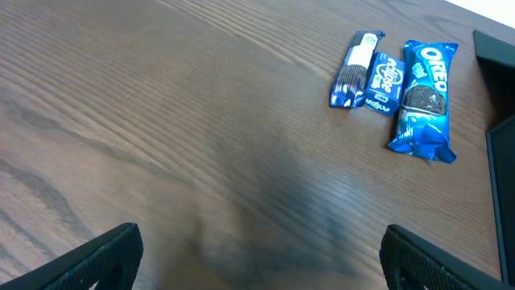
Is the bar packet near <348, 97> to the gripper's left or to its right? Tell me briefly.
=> Hmm, right.
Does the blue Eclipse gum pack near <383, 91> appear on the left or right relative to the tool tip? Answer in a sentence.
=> I'd say right.
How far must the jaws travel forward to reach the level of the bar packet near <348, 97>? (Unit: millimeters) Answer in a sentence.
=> The bar packet near <348, 97> is 183 mm ahead.
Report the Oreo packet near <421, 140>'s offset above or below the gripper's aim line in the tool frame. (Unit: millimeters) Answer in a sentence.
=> It's 25 mm down.
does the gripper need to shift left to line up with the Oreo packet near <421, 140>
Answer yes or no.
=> No.
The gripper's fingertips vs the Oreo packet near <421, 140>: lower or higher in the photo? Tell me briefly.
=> The gripper's fingertips are lower in the photo.
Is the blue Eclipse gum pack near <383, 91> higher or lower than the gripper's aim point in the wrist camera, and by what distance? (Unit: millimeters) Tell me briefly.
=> Looks like 5 mm up.
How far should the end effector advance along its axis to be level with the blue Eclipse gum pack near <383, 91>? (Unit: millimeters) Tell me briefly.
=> 193 mm more.
